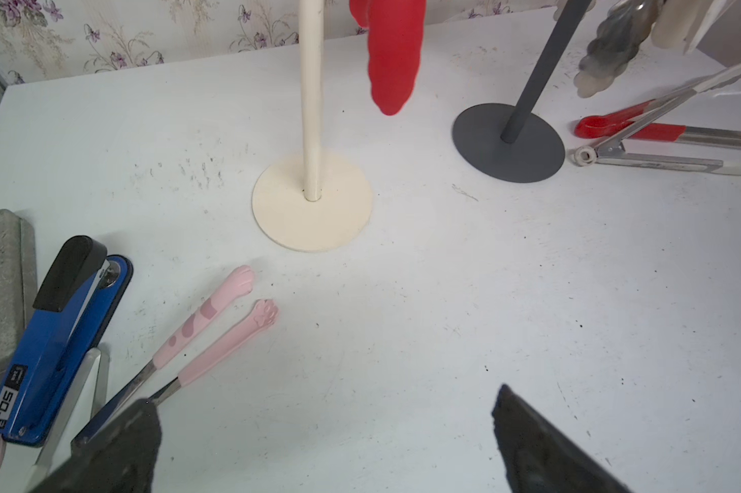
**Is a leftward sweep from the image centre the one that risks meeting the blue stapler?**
Yes

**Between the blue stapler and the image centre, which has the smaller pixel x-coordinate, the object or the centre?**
The object

